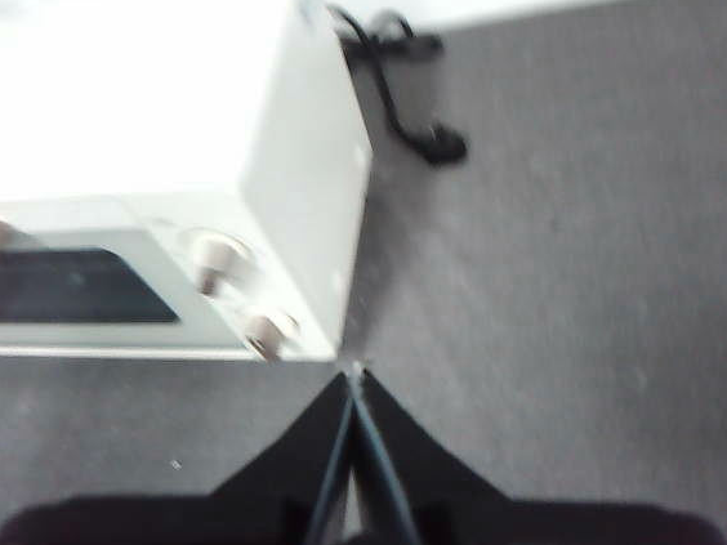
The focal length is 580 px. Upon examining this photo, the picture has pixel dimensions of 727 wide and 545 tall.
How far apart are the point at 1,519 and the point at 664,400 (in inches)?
18.17

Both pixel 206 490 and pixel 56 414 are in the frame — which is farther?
pixel 56 414

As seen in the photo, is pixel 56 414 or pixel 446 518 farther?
pixel 56 414

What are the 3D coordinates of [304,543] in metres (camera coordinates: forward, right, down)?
(0.072, -0.007, 0.033)

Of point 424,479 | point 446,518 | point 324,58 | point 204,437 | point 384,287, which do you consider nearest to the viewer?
point 446,518

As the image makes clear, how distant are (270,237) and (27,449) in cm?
30.1

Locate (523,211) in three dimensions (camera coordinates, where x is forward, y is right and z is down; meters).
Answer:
(0.471, 0.130, -0.049)

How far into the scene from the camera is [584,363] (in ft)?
1.27

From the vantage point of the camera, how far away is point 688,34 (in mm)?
543

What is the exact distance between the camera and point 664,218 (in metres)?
0.44

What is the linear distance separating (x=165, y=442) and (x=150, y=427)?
20 mm

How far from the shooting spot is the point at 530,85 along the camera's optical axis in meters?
0.55

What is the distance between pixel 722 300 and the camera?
1.285ft

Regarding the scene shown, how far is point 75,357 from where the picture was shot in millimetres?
489

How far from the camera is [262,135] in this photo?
288mm

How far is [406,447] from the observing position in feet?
0.31

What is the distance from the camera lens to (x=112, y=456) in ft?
1.40

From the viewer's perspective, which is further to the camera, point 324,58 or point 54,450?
point 54,450

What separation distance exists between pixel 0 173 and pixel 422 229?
0.30 meters

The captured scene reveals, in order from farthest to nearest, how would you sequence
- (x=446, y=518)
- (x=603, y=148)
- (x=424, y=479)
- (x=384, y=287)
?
(x=603, y=148), (x=384, y=287), (x=424, y=479), (x=446, y=518)

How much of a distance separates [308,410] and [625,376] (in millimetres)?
326

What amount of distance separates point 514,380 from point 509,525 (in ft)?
1.16

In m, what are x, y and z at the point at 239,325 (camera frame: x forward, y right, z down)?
(0.378, -0.081, 0.035)
